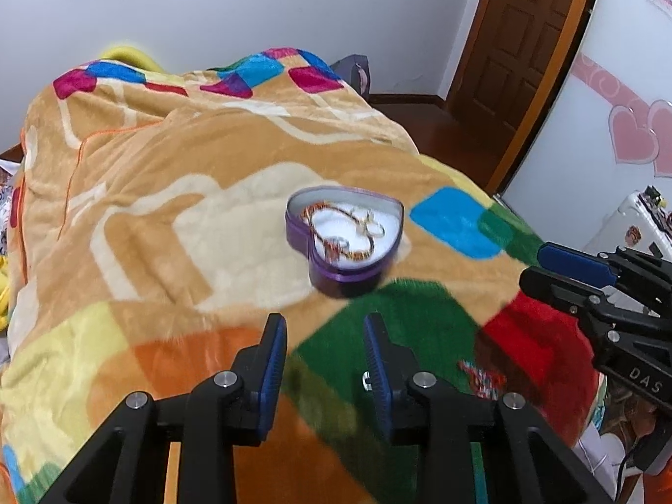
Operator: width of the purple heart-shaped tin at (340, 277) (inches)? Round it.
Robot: 4 in
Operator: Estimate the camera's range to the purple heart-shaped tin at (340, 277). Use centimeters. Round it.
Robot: 21 cm
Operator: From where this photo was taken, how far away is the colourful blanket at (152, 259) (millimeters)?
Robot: 223 mm
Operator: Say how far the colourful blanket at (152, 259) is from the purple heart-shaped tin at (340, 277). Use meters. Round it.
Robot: 0.16 m
